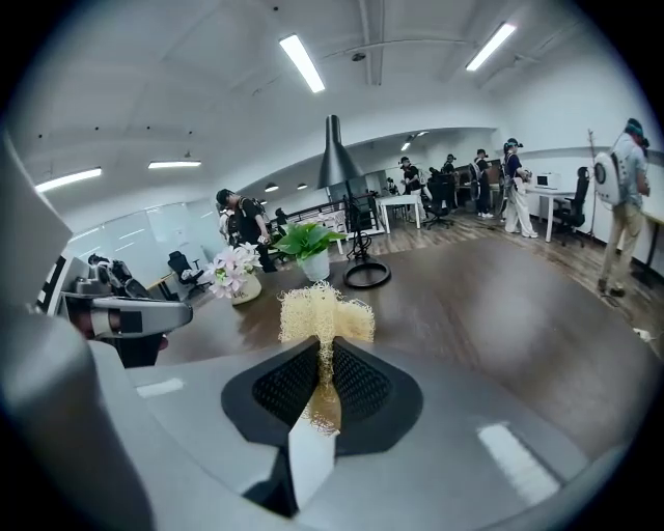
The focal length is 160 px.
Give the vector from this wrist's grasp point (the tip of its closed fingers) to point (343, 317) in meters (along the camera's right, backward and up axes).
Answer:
(0.017, -0.008, 0.010)

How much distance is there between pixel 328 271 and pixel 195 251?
4554mm

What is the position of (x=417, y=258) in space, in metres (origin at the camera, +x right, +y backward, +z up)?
(0.280, -0.468, 0.009)

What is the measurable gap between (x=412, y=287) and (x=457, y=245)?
1.013 ft

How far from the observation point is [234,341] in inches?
12.30

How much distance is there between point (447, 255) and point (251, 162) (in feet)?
14.330

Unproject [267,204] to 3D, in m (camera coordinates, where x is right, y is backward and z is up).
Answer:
(-2.037, -4.710, 1.826)

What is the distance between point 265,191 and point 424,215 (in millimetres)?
4517

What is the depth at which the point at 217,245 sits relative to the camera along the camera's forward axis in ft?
13.202

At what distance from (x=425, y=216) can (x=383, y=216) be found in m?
1.027

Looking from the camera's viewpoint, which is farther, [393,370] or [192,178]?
[192,178]

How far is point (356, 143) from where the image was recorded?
2.800 metres

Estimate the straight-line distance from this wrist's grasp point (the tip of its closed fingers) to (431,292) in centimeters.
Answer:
30.2

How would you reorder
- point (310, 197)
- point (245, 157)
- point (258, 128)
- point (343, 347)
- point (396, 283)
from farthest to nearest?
point (310, 197)
point (245, 157)
point (258, 128)
point (396, 283)
point (343, 347)

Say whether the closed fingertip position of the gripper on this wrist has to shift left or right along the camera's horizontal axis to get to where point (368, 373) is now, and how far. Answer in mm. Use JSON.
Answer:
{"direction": "right", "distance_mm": 26}

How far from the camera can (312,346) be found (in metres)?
0.095

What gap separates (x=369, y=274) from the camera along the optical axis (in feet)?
1.504

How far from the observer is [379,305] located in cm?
32.4

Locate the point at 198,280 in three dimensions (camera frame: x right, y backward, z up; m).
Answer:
(-3.183, -3.136, -0.464)

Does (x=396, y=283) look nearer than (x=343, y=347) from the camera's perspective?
No

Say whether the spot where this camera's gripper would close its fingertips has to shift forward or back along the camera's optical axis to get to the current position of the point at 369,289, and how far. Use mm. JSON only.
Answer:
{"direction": "forward", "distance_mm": 281}

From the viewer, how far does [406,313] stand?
0.277 meters

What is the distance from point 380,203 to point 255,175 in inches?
122.07

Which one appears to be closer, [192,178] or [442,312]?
[442,312]

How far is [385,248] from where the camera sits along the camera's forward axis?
8.516ft

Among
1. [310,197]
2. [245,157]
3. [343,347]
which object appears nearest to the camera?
[343,347]

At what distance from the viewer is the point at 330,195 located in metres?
4.454
